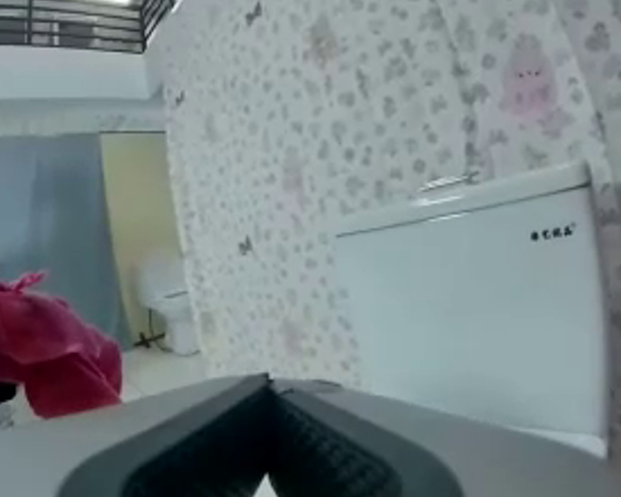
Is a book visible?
no
farther from camera: the point at <136, 220> than the point at <213, 154>?
yes
Where in the image do you see any tank, and how far from the camera (in inches)?
<482, 303>, 15.9 inches
Give me the depth of the point at <369, 278>. Give it in inches. Digits only.
20.2
